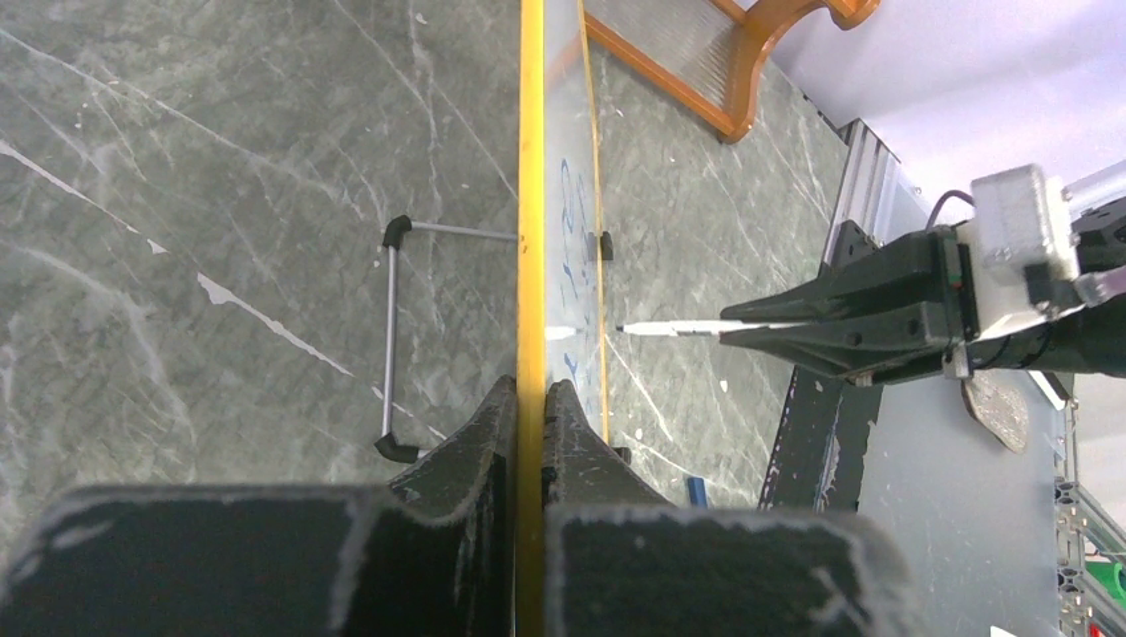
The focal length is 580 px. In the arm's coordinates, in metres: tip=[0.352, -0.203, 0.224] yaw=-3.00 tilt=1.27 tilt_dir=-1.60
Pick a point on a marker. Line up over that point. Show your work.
Marker: at (689, 328)
Going straight down, the gripper lands at: (362, 459)
Gap right in the picture ~ 0.176 m
Gap up in the picture ~ 0.087 m
Picture right, in the arm's axes = (cos(yaw), sin(yaw)) = (cos(-3.00), sin(-3.00)) = (-0.990, -0.141)
Picture up, in the arm's axes = (-sin(yaw), cos(yaw)) = (0.141, -0.990)
Move = gap right * picture right + gap up * picture up = 0.176 * (-0.990, -0.141) + 0.087 * (0.141, -0.990) = (-0.162, -0.111) m
Goal = tip + move = (0.352, -0.203) + (-0.162, -0.111) = (0.190, -0.314) m
Distance to move = sqrt((-0.162)**2 + (-0.111)**2) = 0.196 m
Lined up to begin with (within 0.02 m)? 0.196 >= 0.02, so no
